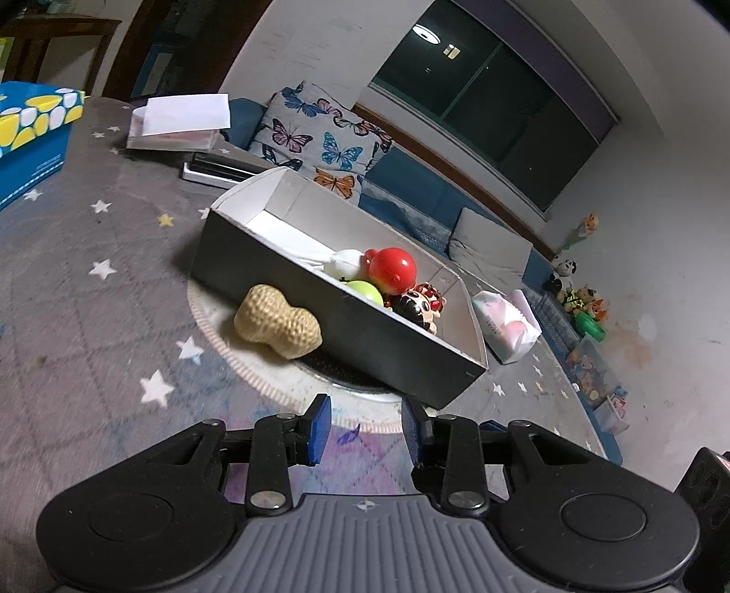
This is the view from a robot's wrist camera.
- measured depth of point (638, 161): 78.6 in
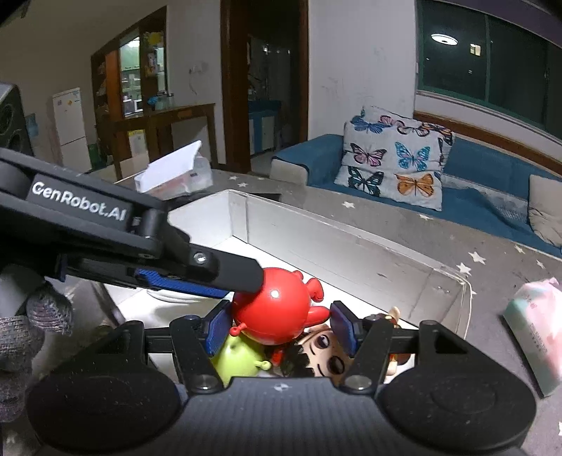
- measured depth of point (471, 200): 50.8 in
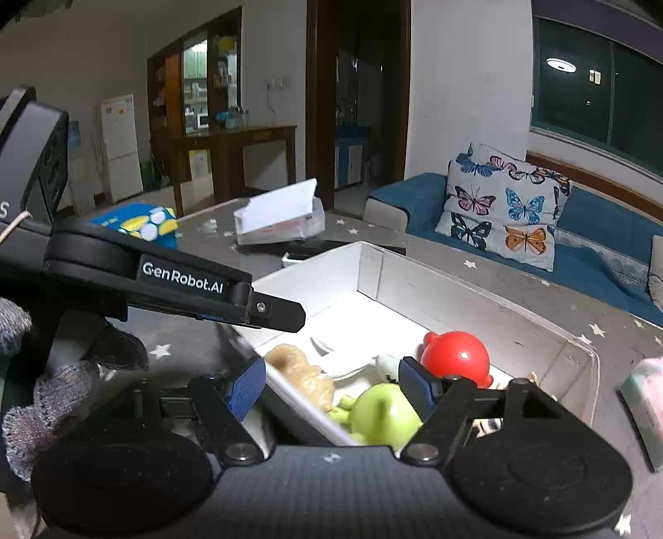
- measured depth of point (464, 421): 2.7 in
